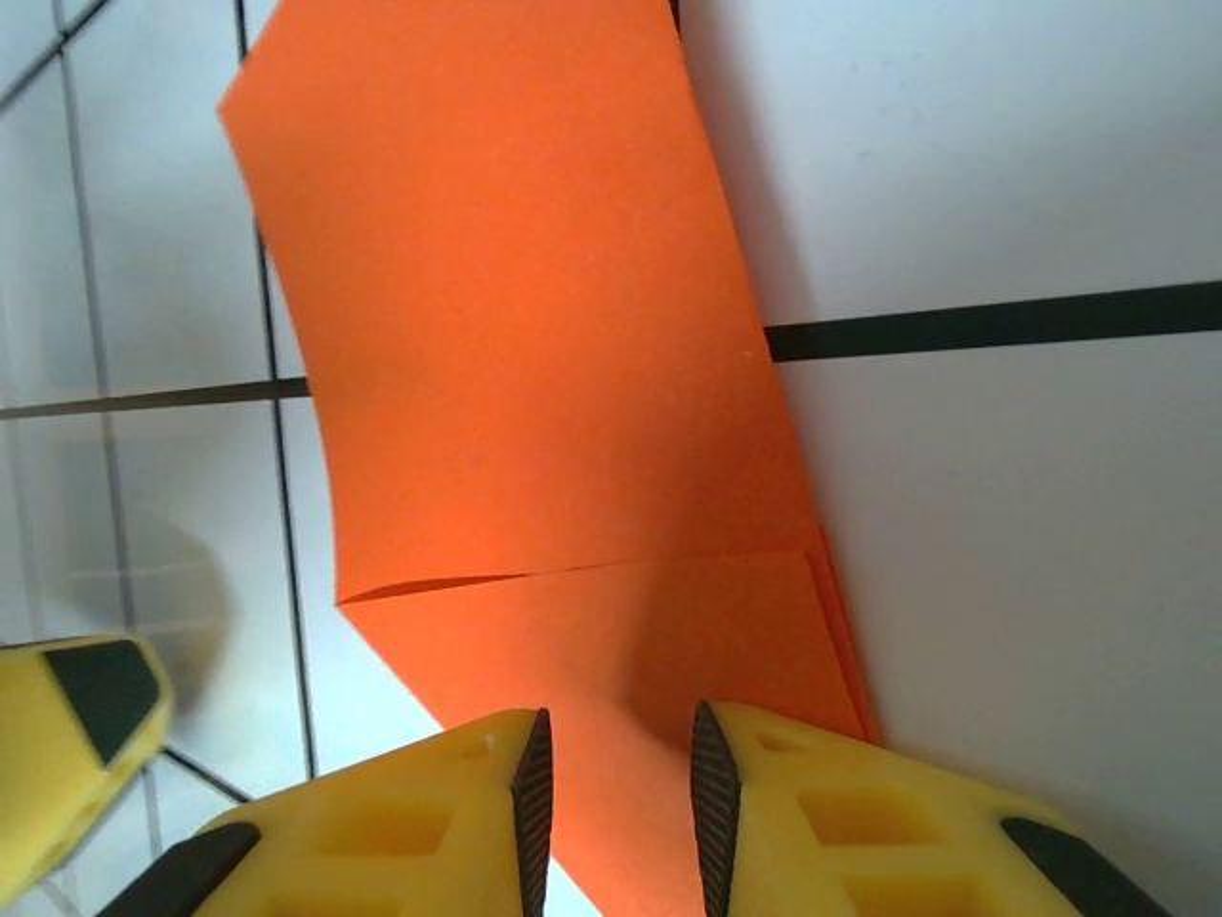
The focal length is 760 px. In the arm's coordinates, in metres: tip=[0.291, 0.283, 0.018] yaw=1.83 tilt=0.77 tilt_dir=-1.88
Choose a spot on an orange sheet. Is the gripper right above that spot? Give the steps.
Orange sheet: at (617, 648)
Going straight down, the gripper lands at: (656, 728)
Gap right in the picture ≈ -0.006 m
Gap up in the picture ≈ 0.010 m
Picture right, in the arm's axes = (cos(yaw), sin(yaw)) = (cos(1.83), sin(1.83)) = (-0.256, 0.967)
Picture up, in the arm's axes = (-sin(yaw), cos(yaw)) = (-0.967, -0.256)
Move = gap right * picture right + gap up * picture up = -0.006 * (-0.256, 0.967) + 0.010 * (-0.967, -0.256) = (-0.008, -0.008) m
Goal = tip + move = (0.291, 0.283) + (-0.008, -0.008) = (0.283, 0.275) m
Length of the move = sqrt((-0.008)^2 + (-0.008)^2) = 0.011 m
Lined up (within 0.02 m)? 0.011 < 0.02, so yes
